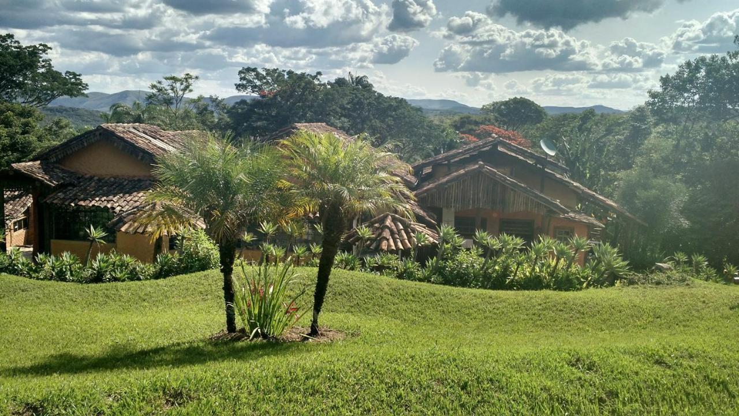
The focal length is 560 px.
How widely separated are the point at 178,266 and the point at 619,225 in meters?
18.2

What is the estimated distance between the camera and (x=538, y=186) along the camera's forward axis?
987 inches

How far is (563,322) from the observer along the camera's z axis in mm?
11219

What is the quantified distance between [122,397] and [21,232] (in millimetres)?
25968

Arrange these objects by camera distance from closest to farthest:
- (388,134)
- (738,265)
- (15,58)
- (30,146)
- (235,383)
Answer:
(235,383) < (738,265) < (30,146) < (15,58) < (388,134)

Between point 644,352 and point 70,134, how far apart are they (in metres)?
38.6

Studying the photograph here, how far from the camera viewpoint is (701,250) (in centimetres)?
2312

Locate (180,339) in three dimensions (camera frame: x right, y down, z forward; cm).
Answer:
(-321, 223, 952)

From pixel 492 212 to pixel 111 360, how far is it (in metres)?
15.9

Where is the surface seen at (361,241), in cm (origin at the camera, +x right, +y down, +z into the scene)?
(-24, 97, 1608)

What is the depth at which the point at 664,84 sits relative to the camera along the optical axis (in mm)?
44406

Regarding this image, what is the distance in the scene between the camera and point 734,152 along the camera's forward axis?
78.0 feet

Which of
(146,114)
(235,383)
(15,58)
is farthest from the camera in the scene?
(146,114)

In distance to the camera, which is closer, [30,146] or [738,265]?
[738,265]

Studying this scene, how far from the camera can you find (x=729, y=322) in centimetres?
1030

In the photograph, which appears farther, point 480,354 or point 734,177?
point 734,177

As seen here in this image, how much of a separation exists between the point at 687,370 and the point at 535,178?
733 inches

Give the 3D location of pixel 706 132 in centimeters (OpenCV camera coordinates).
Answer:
(2031, -457, 3378)

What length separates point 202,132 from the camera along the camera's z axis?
11617 mm

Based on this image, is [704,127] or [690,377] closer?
[690,377]

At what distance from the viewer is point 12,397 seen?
6137mm

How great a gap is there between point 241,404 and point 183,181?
4.26 metres

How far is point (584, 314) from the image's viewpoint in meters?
11.5
